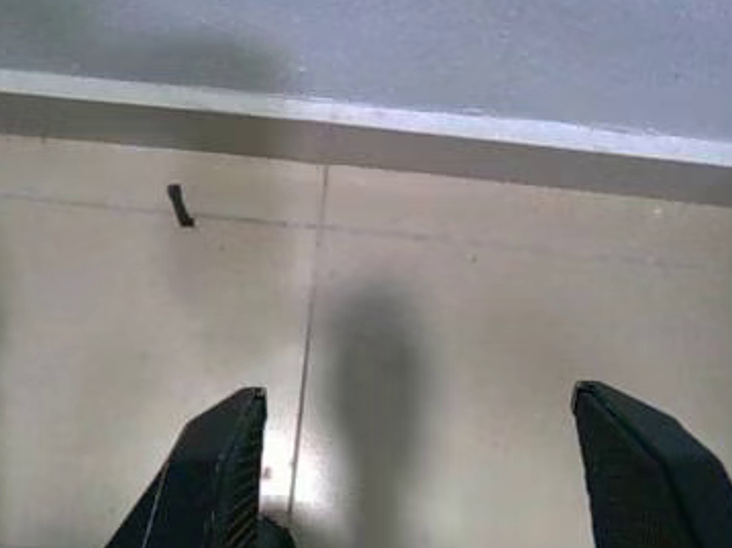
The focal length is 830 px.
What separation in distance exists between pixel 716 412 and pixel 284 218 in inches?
15.77

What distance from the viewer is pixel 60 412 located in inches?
26.17

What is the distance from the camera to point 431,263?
0.71 metres

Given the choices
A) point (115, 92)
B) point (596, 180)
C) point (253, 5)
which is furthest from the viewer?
point (596, 180)

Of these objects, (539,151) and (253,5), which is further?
(539,151)

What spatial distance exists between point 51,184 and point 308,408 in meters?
0.29

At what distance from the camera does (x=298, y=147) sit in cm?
67.7

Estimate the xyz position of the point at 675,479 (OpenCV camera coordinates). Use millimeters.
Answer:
(31, 21, 84)

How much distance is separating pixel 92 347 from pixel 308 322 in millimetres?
181

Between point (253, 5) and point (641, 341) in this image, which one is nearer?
point (253, 5)

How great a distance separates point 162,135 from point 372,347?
0.25m

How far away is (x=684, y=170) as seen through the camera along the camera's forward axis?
0.65 metres

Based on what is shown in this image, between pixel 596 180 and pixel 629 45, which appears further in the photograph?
pixel 596 180

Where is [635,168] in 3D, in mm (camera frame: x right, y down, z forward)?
(210, -82, 659)

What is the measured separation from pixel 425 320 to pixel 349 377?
0.08m

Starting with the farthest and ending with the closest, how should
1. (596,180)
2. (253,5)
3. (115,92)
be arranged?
1. (596,180)
2. (115,92)
3. (253,5)

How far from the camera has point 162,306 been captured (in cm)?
68.6

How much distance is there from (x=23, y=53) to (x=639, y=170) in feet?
1.53

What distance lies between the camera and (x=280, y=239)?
0.70 meters

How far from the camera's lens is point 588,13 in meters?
0.46

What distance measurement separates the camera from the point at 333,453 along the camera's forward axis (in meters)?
0.68

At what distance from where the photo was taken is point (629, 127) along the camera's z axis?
60.9 centimetres

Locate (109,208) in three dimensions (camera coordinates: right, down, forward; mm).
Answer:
(-219, -55, 697)
